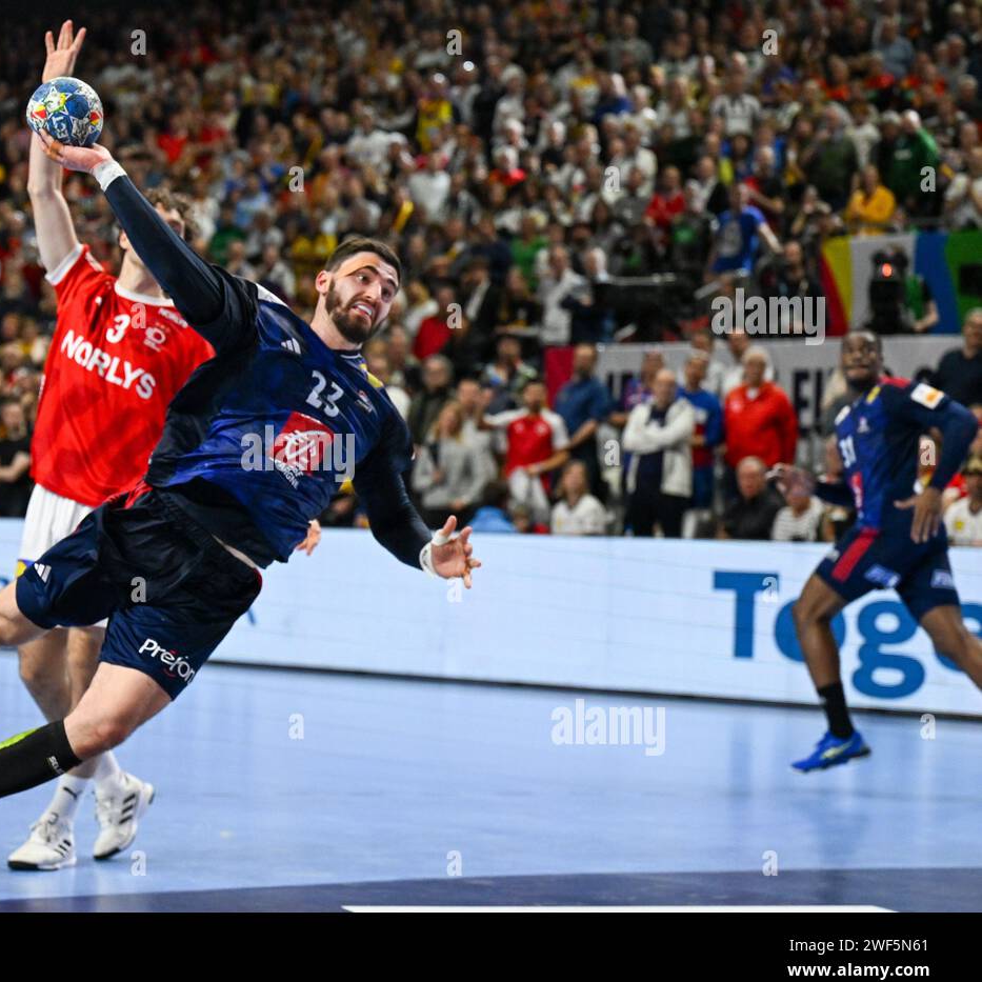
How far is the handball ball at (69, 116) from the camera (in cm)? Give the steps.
Opposite edges: (25, 113), (103, 113)
Actual span: about 24.1 cm
Span in the image = 103 - 25 = 78 px
Focal length: about 1820 px
Depth = focal length * actual span / span in the image = 1820 * 24.1 / 78 = 562.3 cm
